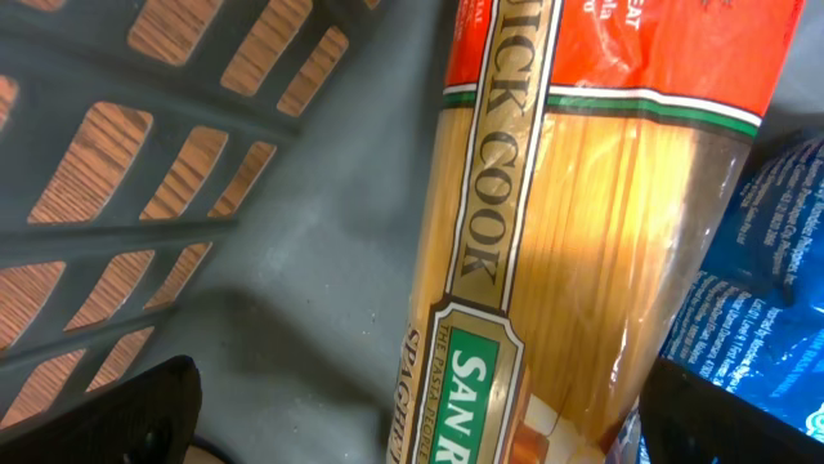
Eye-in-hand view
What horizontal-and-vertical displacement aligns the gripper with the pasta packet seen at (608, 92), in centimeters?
3.8 to the right; 6.2 up

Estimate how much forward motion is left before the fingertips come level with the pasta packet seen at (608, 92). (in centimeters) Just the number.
1.2

